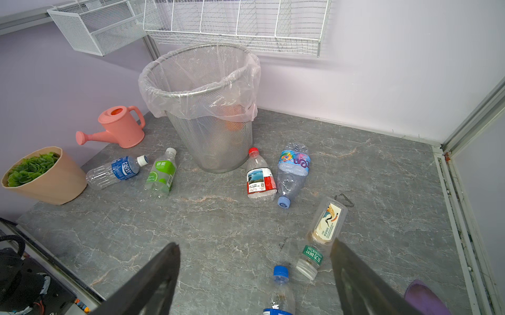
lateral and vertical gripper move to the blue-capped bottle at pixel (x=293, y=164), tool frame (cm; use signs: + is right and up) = 11, -17
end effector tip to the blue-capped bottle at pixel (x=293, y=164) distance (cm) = 43
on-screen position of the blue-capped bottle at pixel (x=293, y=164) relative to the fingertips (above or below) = above
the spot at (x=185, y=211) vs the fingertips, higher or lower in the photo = higher
